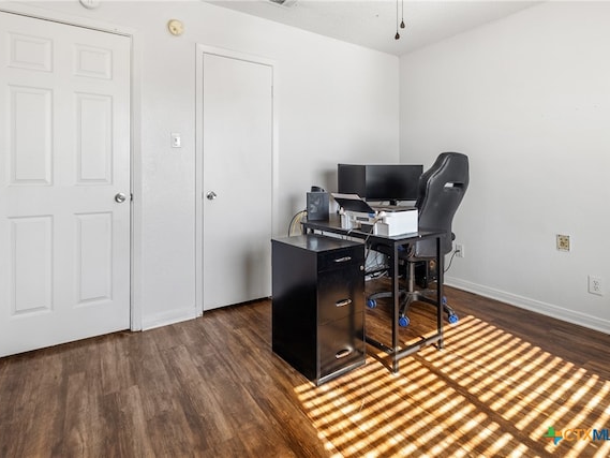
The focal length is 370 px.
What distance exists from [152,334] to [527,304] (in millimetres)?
2916

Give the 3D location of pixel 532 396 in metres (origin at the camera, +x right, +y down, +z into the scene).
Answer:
(1.09, 0.81, 1.80)

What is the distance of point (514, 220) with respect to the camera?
3.11 m

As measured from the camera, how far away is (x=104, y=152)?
2.36m

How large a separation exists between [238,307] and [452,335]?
5.36 ft

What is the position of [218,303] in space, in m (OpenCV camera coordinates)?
(-0.71, 0.60, 2.94)

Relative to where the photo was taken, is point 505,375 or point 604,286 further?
point 604,286

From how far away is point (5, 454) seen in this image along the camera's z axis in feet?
4.44

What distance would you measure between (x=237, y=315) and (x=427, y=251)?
1.50 m

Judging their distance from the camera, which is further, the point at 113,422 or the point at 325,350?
the point at 325,350

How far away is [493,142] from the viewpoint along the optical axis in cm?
320

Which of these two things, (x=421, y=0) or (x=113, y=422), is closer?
(x=113, y=422)

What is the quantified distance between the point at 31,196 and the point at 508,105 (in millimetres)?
3544

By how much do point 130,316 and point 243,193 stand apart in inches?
49.4

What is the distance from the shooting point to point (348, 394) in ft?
5.90

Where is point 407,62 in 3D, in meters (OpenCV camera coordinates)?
(1.09, -1.77, 3.92)

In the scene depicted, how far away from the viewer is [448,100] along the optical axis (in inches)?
139

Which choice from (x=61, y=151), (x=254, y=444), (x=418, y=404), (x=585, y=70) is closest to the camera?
(x=254, y=444)

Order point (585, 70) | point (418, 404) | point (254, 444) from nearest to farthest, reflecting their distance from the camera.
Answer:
point (254, 444), point (418, 404), point (585, 70)

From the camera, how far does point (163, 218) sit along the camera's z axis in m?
2.60

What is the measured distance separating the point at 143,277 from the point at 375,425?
5.90ft

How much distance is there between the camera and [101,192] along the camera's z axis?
2.36 metres

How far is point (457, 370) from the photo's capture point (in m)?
2.04
